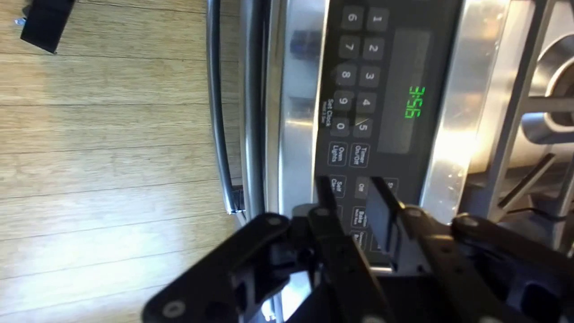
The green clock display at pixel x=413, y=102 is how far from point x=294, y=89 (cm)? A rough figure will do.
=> Approx. 9 centimeters.
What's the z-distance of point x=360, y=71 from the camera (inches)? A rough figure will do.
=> Approx. 9 inches.
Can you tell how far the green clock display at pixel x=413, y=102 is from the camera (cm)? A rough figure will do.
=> Approx. 25 centimeters.
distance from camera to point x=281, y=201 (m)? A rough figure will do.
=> Approx. 0.27 meters.
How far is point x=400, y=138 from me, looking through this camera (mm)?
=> Approx. 254 millimeters.
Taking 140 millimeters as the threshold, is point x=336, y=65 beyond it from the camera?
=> Yes.
